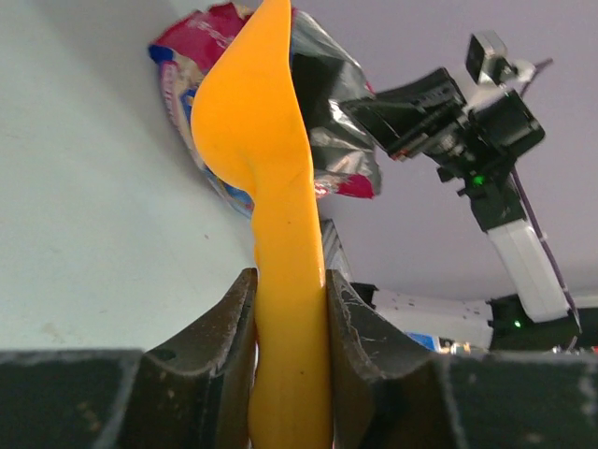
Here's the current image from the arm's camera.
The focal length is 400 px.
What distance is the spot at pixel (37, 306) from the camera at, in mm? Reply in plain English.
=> From the viewpoint of this photo, the spot at pixel (37, 306) is 351 mm away.
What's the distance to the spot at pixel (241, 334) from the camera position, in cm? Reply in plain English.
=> Measured from the camera, the spot at pixel (241, 334) is 8.6 cm away.
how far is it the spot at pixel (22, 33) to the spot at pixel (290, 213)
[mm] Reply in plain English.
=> As the crow flies, the spot at pixel (22, 33) to the spot at pixel (290, 213) is 403 mm.
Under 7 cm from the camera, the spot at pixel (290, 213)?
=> no
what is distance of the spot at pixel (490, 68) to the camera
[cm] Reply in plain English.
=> The spot at pixel (490, 68) appears at a camera distance of 42.0 cm.
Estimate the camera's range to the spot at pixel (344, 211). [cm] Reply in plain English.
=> Relative to the camera, the spot at pixel (344, 211) sits at a depth of 100.4 cm.
